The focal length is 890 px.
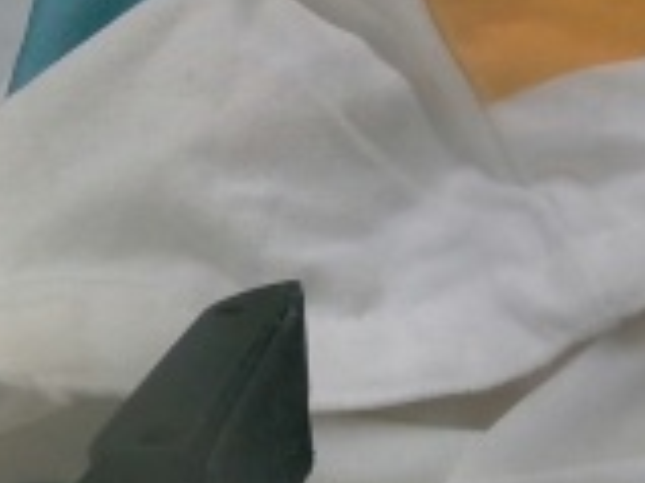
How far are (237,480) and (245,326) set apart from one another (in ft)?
0.064

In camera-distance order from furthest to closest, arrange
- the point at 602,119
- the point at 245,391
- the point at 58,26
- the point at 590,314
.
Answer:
the point at 58,26
the point at 602,119
the point at 590,314
the point at 245,391

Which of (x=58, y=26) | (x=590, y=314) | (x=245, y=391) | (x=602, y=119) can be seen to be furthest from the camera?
(x=58, y=26)

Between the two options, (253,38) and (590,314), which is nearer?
(590,314)

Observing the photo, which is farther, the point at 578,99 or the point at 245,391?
the point at 578,99

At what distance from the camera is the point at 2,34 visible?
390 mm

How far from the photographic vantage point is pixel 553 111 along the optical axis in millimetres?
195

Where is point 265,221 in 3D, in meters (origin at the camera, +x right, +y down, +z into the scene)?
(-0.011, -0.004, 0.198)

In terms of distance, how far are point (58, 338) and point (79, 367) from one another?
0.010 m

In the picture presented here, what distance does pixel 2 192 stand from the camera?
212mm

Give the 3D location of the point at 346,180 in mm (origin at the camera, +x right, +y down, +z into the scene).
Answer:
(6, -14, 202)

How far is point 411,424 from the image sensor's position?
0.556 ft

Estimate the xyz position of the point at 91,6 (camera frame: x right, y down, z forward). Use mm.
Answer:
(-55, -57, 232)

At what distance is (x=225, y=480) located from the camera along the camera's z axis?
0.245 feet

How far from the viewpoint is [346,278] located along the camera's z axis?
0.193m

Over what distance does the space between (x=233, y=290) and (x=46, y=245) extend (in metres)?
0.042

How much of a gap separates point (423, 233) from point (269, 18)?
0.217ft

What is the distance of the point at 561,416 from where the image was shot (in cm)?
15.7

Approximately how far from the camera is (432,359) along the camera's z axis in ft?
0.567

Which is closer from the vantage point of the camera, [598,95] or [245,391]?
[245,391]

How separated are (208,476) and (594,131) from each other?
0.473ft

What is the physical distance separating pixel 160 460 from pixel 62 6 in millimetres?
186

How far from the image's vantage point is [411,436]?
0.546 feet
